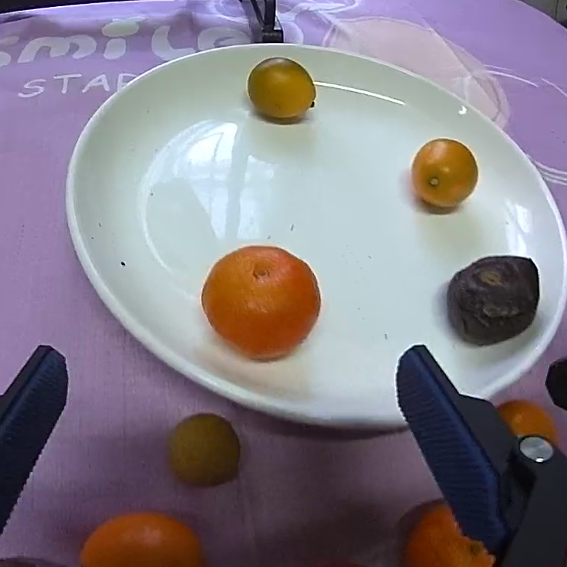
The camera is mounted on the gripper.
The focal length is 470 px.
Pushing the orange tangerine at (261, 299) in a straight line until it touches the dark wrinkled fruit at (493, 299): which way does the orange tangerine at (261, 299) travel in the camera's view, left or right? Right.
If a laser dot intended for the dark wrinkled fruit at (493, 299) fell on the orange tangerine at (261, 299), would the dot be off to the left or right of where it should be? Left.
